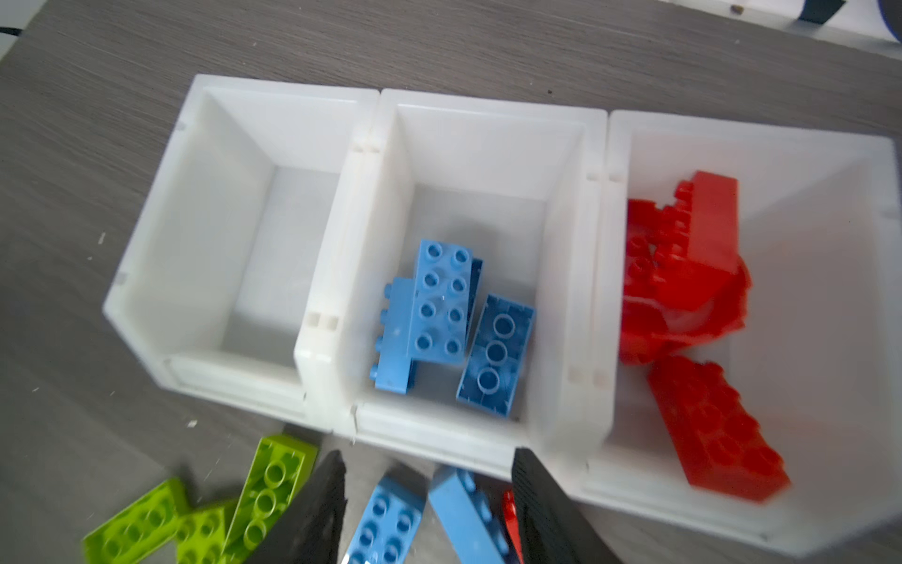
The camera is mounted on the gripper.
Question: Suppose the light blue lego at (458, 502) is moved to where the lime green brick at (142, 527) now sits. Which way does it go in the image, left or right?
Answer: Left

Question: Which direction, right or left, in the camera's frame, would you tell someone to slide the gripper so it sits level with the lime green brick at (142, 527) side to side?
Answer: Left

